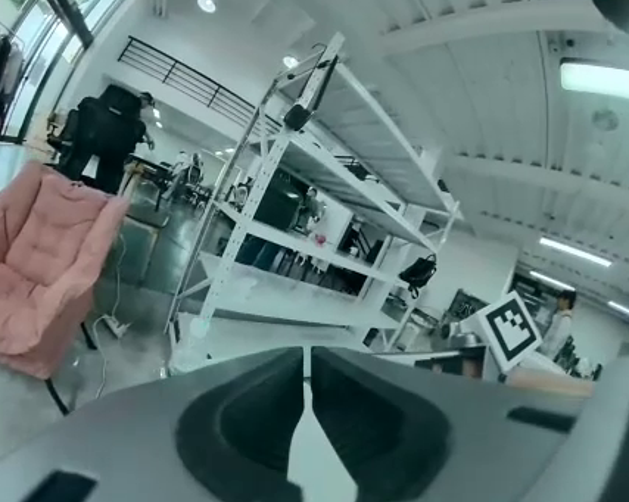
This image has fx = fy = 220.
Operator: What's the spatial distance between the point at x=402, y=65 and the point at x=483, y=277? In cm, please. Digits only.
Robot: 485
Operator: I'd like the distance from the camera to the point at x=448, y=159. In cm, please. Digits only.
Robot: 273
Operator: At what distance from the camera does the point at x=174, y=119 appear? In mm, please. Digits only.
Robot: 5382
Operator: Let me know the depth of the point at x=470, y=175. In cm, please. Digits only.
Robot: 291
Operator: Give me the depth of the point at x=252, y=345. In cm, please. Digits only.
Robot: 153
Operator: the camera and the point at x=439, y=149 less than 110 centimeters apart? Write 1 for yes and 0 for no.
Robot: 0
